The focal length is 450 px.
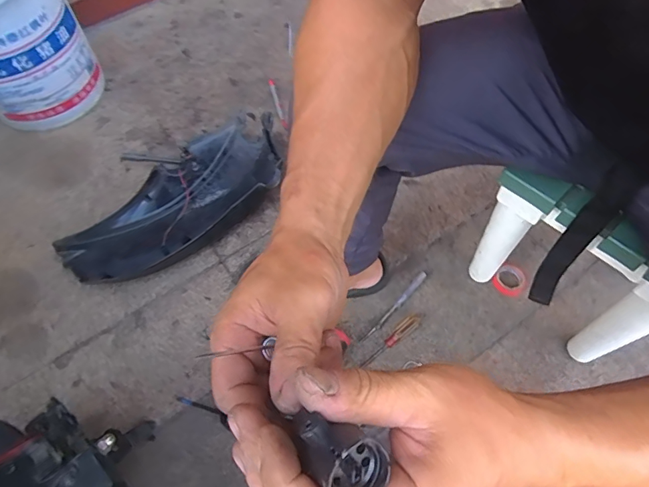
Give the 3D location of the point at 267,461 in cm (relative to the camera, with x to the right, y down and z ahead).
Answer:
(-2.3, 8.6, 17.6)

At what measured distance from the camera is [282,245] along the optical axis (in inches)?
10.13

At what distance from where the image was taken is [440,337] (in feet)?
2.407

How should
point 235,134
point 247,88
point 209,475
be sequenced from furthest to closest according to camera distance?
point 247,88
point 235,134
point 209,475

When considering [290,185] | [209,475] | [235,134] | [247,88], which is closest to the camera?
[290,185]

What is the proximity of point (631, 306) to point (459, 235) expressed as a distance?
0.306 meters

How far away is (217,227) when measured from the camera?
78.7 cm

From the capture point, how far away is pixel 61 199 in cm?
87.4

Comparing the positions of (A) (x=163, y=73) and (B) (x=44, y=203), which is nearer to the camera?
(B) (x=44, y=203)

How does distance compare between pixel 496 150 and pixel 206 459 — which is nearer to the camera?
pixel 496 150

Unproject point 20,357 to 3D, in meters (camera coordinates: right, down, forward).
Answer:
(-0.502, 0.188, 0.736)

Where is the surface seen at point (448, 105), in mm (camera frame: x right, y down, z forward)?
(109, -121, 391)

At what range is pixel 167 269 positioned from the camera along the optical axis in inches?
31.80

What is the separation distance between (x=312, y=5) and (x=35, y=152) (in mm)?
866

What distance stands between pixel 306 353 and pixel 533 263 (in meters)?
0.687

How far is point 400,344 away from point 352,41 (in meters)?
0.529

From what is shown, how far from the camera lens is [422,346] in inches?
28.65

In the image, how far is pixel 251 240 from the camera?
32.60 inches

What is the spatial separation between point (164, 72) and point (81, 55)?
0.575ft

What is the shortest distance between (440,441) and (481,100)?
1.056ft

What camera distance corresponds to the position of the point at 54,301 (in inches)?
30.76

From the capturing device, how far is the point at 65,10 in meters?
0.847

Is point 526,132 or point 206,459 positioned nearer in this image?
point 526,132
